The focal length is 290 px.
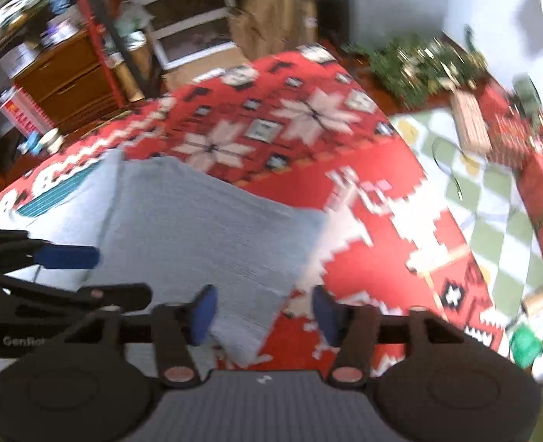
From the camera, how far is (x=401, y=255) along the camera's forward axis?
0.235 m

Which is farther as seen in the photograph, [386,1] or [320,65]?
[386,1]

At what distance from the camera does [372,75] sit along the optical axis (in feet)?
3.463

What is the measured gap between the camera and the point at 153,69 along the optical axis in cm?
118.6

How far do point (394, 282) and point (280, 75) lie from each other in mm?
310

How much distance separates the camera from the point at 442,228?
237mm

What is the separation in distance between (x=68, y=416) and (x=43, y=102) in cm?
166.8

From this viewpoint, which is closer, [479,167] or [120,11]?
[479,167]

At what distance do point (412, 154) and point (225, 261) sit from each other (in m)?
0.223

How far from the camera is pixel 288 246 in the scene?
25.2 cm

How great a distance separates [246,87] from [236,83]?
0.069 feet

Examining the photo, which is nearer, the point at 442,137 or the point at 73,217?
the point at 73,217

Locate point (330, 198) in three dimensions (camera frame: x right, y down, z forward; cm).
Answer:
(5.7, -2.1, 27.1)

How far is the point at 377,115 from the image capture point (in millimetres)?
309

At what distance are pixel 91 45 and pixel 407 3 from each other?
1.410m

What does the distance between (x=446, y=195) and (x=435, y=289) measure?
74.0 cm

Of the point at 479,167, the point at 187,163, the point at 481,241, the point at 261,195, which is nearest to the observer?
the point at 261,195

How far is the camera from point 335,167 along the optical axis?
0.286 metres

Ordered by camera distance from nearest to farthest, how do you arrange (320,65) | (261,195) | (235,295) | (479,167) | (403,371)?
(403,371), (235,295), (261,195), (320,65), (479,167)

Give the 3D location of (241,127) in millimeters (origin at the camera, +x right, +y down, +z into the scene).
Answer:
(-36, -112, 333)

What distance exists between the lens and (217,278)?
0.814 feet

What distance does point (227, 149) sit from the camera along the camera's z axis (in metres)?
0.321

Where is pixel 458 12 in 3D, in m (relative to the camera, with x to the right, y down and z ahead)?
(0.918, -1.008, 0.886)
